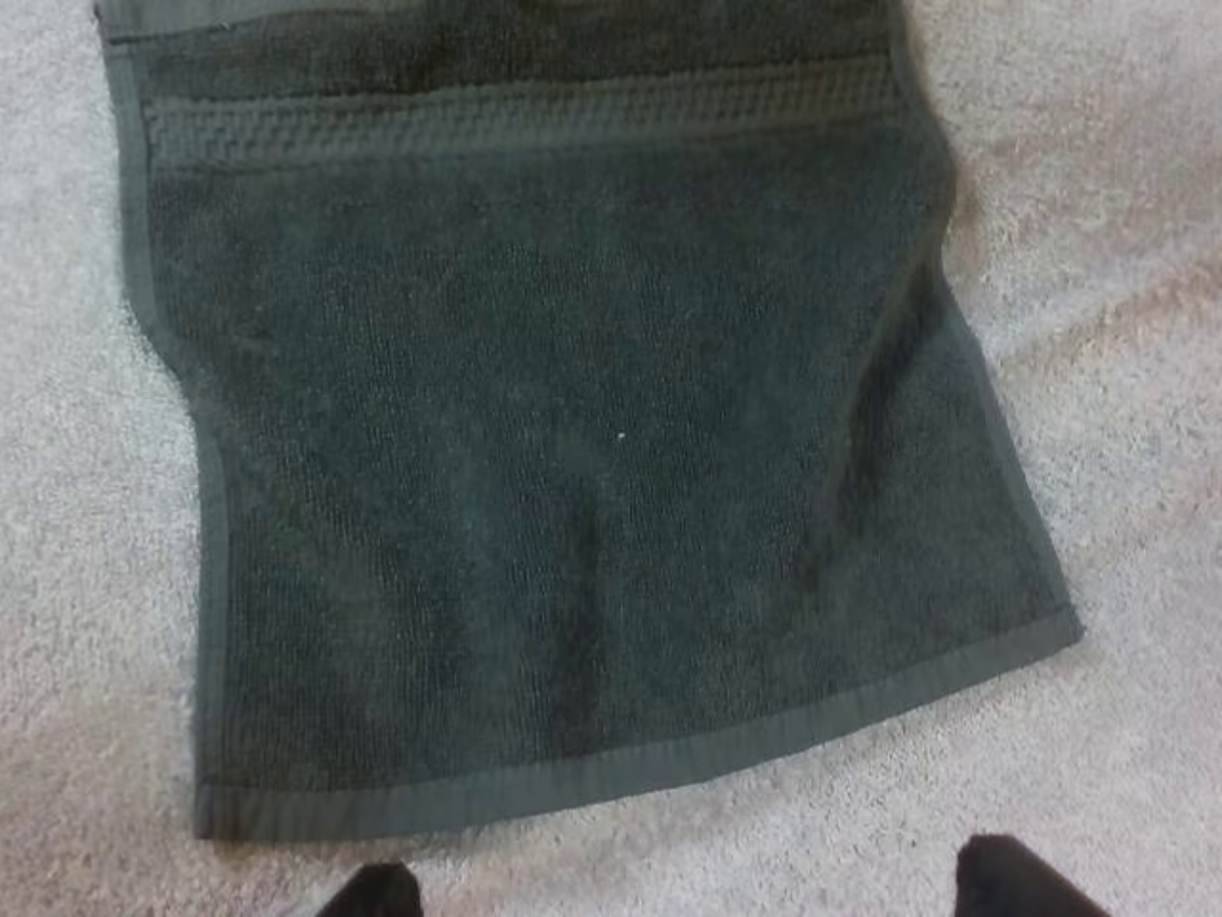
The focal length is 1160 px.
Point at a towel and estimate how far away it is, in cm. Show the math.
Location: (575, 440)
Edges: (195, 426), (965, 324)
Apparent span = √((965 - 195)² + (426 - 324)²) = 777 px
True span ≈ 24.9 cm
Depth = focal length · true span / apparent span = 1160 · 24.9 / 777 = 37.2 cm
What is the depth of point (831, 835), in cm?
35.0
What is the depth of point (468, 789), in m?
0.331
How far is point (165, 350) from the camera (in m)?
0.340
